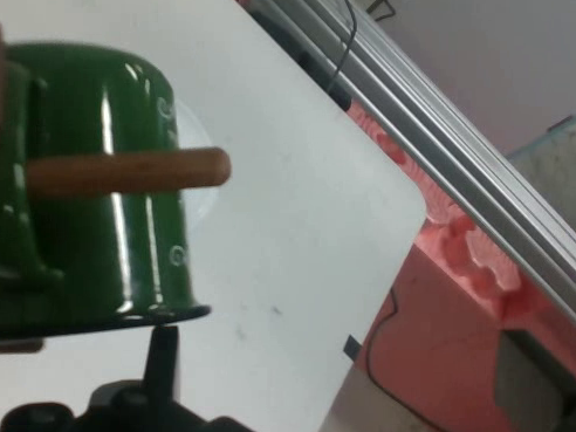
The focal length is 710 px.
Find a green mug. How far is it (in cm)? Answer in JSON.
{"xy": [18, 266], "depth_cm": 16.5}
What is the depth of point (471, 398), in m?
1.22
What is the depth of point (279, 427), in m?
0.49
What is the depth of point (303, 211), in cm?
59.9
